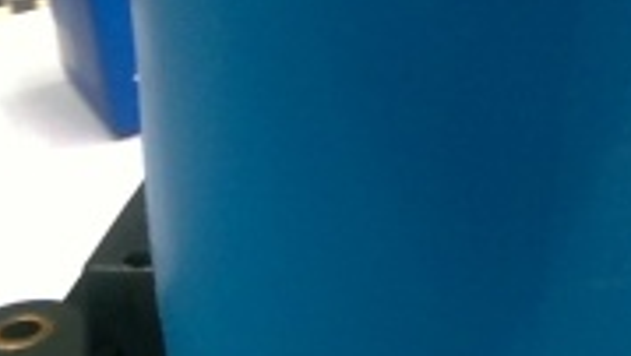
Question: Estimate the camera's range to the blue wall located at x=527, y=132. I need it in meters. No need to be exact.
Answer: roughly 0.05 meters

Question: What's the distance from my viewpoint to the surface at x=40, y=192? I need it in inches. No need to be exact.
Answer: roughly 15 inches

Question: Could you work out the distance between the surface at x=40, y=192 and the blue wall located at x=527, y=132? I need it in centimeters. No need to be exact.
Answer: roughly 37 centimeters

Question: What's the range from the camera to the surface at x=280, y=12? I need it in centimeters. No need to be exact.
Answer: roughly 5 centimeters

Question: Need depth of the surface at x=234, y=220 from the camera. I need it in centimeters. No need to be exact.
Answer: roughly 6 centimeters

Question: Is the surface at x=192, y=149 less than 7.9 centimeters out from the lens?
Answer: yep

